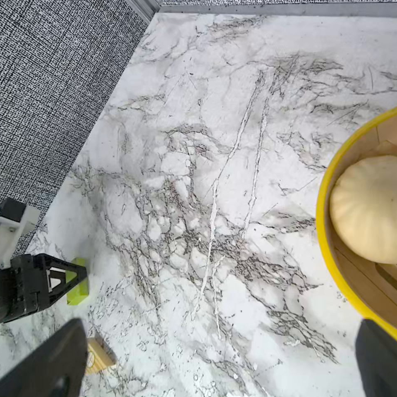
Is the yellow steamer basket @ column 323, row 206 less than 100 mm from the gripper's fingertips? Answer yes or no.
No
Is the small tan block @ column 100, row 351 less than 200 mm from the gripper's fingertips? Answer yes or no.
No
